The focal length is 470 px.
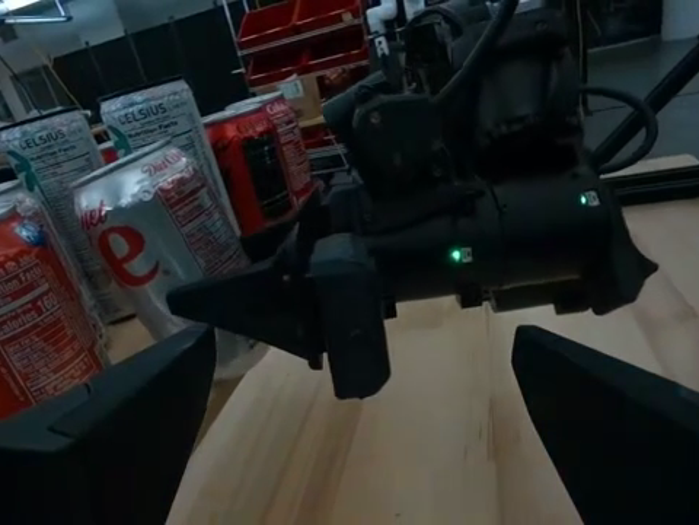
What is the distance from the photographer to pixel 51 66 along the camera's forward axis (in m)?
4.618

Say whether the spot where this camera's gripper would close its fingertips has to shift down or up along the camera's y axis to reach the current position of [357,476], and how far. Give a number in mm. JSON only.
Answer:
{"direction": "down", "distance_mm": 145}

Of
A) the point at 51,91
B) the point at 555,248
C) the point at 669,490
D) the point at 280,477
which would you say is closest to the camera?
the point at 669,490

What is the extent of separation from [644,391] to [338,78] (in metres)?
3.041

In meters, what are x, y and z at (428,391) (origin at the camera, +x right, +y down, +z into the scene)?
(0.071, 0.117, 0.431)

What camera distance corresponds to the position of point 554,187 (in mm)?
226

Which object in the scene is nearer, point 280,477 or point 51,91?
point 280,477

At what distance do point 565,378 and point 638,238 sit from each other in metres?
0.594

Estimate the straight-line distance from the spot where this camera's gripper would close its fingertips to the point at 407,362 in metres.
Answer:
0.377

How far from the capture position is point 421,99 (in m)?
0.203

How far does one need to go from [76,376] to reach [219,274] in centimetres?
8.1

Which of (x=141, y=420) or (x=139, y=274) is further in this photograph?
(x=139, y=274)

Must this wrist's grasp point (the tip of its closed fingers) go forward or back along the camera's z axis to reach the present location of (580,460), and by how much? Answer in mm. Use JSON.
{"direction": "back", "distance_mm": 24}

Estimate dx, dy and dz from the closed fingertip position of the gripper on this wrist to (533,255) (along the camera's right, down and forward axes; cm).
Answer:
(8.1, -2.3, 11.4)

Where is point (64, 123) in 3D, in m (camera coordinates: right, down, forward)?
(-0.190, -0.093, 0.304)

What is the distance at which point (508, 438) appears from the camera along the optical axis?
366 millimetres

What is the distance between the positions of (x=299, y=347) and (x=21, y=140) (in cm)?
24.0

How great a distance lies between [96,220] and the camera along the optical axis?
21.6 cm

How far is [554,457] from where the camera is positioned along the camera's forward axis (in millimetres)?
94

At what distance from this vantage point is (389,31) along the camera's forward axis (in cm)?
242.1

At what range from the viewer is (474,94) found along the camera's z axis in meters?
0.241

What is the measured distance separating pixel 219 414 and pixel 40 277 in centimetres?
30.4

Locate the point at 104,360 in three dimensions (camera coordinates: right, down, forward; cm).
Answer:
(-12.1, 4.9, 22.5)

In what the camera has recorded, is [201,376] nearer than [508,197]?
Yes

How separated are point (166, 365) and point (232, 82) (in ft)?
14.565

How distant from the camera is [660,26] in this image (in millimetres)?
4700

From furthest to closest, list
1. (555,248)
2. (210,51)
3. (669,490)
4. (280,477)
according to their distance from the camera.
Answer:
(210,51)
(280,477)
(555,248)
(669,490)
